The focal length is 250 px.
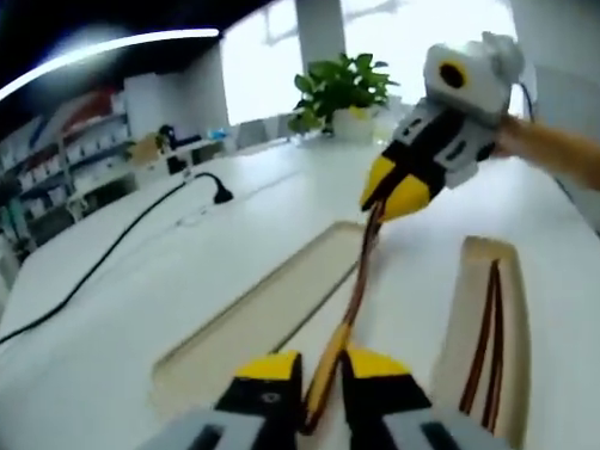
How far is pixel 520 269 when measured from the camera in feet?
0.526

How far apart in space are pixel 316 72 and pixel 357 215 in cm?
71.9

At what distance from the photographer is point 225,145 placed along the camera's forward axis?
10.391 feet

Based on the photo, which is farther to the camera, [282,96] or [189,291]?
[282,96]

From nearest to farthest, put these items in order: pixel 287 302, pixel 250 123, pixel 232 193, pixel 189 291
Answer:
pixel 287 302
pixel 189 291
pixel 232 193
pixel 250 123

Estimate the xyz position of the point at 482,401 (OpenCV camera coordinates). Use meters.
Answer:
(0.095, 0.094, 0.081)

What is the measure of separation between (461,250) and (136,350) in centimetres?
30.9

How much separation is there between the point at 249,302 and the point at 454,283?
6.65 inches

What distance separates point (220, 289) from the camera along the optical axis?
213 mm

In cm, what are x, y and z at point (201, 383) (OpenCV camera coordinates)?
(-6.5, 9.8, 12.5)

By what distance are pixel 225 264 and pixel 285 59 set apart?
11.117ft

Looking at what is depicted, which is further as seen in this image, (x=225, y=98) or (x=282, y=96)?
(x=225, y=98)

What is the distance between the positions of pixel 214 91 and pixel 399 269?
4671 millimetres

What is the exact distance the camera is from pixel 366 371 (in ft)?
0.265

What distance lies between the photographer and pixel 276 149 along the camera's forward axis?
0.967m

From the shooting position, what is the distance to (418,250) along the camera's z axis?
0.732ft

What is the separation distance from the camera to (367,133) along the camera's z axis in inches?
32.11

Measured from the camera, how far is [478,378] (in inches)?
3.68

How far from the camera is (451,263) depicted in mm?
195

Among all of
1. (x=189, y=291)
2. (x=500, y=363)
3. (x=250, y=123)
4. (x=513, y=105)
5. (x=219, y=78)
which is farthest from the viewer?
(x=219, y=78)

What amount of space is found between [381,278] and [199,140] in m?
3.358

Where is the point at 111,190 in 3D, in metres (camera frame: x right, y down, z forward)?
(-2.473, -0.491, 2.564)
